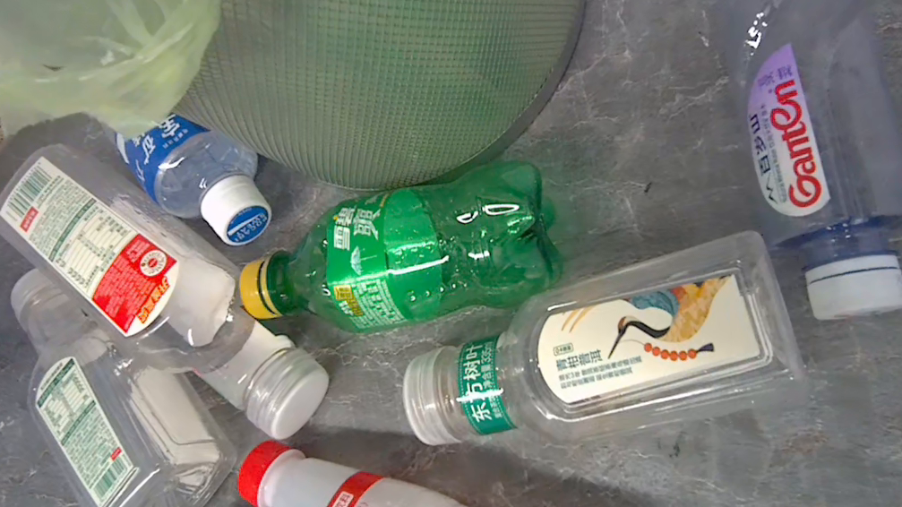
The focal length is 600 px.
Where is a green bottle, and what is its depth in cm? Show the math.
Location: (433, 250)
Opposite edges: (382, 194), (414, 321)
Span in pixels = √((414 - 382)² + (321 - 194)²) = 131 px
Physical span ≈ 5.7 cm
Depth = focal length × physical span / span in pixels = 600 × 5.7 / 131 = 26.1 cm
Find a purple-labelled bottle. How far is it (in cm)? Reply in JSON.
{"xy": [797, 37], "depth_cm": 23.9}
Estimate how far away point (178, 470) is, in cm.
30.2
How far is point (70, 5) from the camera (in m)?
0.138
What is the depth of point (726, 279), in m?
0.213
